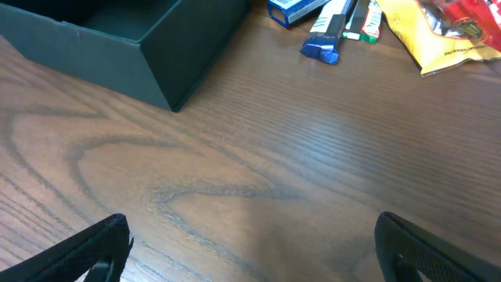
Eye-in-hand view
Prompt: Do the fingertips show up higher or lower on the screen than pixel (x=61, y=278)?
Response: higher

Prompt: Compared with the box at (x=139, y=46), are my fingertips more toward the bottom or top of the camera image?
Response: bottom

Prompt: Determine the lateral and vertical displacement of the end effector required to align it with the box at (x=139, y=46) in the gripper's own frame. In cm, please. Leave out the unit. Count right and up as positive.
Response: -7.6, 5.7

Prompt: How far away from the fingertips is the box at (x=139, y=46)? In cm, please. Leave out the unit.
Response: 14.7

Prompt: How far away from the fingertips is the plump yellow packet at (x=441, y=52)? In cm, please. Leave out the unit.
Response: 24.8

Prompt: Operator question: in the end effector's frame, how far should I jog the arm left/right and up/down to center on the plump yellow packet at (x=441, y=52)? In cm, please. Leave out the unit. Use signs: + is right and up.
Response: 17.4, 4.9

